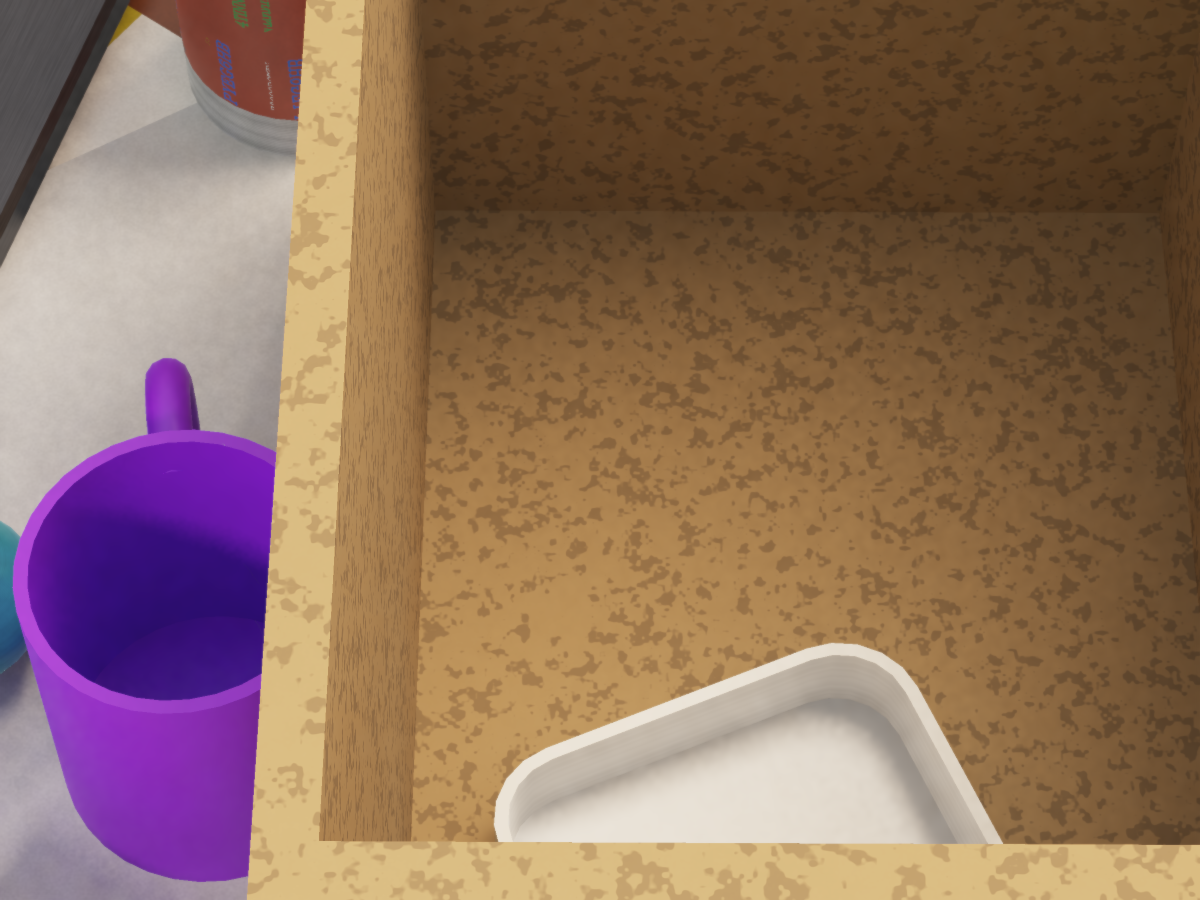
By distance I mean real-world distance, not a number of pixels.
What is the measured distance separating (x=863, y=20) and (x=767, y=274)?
0.08 m

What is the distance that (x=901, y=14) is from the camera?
797mm

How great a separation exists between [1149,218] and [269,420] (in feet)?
0.73

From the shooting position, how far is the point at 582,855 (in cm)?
52.7

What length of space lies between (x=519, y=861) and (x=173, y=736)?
0.20m

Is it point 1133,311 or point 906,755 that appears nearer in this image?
point 906,755

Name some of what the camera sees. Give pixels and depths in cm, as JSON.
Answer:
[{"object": "mug", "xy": [155, 625], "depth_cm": 79.4}]

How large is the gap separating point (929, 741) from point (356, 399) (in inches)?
8.13

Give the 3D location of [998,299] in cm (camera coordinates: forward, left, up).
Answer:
(84.7, -9.7, 3.7)

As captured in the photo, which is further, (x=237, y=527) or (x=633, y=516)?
(x=633, y=516)

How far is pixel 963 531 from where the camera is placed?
0.81 metres

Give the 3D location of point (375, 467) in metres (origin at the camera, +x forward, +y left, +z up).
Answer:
(0.650, 0.042, -0.003)

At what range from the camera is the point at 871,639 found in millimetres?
796

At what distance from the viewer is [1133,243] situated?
855 millimetres

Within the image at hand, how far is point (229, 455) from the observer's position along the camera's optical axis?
0.74 metres

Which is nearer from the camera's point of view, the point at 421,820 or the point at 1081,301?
the point at 421,820

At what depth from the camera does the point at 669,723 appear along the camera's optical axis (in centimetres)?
76.3

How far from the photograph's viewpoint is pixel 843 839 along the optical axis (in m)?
0.77
